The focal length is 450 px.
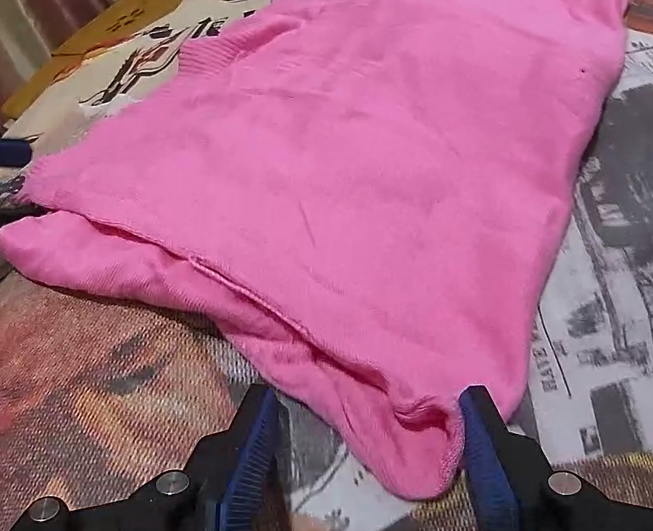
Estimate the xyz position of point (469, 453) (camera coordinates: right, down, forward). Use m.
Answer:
(0.032, 0.043, 0.093)

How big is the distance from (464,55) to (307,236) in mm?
133

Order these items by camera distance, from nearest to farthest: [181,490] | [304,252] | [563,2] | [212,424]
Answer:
[181,490] < [212,424] < [304,252] < [563,2]

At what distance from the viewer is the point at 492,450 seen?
0.269 ft

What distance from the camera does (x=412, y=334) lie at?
0.132 m

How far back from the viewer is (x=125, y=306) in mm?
138

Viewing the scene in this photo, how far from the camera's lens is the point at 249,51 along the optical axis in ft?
0.853

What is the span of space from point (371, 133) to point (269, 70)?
0.087 metres

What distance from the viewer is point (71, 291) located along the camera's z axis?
0.467 feet

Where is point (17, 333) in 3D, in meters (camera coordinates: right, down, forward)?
(-0.111, 0.022, 0.131)

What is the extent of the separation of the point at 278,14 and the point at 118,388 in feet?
0.885

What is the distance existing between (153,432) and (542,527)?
0.098 metres

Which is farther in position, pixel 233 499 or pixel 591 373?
pixel 591 373

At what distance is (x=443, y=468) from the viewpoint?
0.106 metres

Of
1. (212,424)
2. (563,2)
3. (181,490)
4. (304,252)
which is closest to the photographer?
(181,490)

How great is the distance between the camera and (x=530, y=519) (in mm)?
63

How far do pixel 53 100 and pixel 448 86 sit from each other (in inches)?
16.13

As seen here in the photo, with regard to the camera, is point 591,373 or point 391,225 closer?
point 591,373

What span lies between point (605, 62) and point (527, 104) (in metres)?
0.060

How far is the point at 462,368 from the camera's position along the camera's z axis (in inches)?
4.92

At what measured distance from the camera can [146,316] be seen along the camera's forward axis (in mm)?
136

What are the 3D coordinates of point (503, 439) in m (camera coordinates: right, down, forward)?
(0.037, 0.037, 0.084)

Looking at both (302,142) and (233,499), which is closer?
(233,499)
